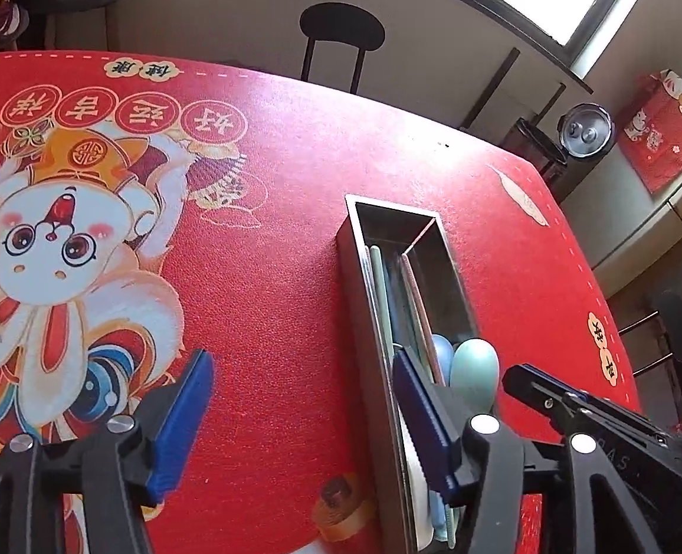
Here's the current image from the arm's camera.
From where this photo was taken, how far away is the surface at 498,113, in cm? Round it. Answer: 137 cm.
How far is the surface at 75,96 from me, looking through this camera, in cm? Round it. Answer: 28 cm.
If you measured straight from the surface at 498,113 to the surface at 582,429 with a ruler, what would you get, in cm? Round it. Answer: 158 cm.
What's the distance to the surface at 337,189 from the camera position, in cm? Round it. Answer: 35 cm.
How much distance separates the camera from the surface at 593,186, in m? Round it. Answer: 1.53 m.
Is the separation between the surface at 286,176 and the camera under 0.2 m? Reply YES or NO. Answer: NO.
